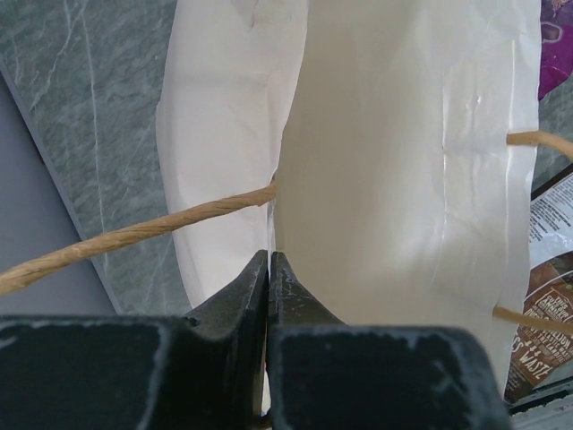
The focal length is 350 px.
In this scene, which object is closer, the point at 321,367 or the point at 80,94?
the point at 321,367

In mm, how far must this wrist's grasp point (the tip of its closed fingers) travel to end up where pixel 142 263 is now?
350

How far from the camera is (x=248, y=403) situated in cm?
6.5

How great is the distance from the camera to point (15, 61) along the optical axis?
44.1cm

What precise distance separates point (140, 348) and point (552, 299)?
458 millimetres

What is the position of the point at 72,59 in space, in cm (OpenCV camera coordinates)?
(-26.6, -19.7, 43.3)

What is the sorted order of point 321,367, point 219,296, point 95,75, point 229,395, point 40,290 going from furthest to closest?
point 95,75, point 40,290, point 219,296, point 229,395, point 321,367

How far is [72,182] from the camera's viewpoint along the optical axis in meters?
0.445

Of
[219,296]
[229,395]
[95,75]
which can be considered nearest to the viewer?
[229,395]

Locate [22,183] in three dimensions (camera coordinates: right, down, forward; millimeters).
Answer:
(-328, -43, 433)

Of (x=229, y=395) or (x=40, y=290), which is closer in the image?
(x=229, y=395)

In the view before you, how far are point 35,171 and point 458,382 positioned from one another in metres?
0.556

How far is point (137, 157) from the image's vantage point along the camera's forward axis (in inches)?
17.08

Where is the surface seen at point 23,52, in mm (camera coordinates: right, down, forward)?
(-331, -208, 439)

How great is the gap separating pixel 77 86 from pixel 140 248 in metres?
0.217

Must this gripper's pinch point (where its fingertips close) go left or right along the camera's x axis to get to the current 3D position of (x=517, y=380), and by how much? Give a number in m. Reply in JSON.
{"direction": "right", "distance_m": 0.258}

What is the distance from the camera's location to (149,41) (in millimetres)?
421

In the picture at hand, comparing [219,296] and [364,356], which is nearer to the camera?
[364,356]

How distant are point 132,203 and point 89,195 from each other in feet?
0.189

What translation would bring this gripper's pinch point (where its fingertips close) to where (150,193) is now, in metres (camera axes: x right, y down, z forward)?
(-0.169, -0.049, 0.287)

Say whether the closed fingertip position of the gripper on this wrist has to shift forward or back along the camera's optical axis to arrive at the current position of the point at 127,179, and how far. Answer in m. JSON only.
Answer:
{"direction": "forward", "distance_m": 0.288}

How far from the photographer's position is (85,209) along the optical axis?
17.57 inches

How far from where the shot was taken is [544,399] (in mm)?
410

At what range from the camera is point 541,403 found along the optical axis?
41.1 centimetres

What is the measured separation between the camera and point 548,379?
16.03 inches

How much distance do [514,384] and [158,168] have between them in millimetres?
484

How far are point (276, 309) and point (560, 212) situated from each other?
398mm
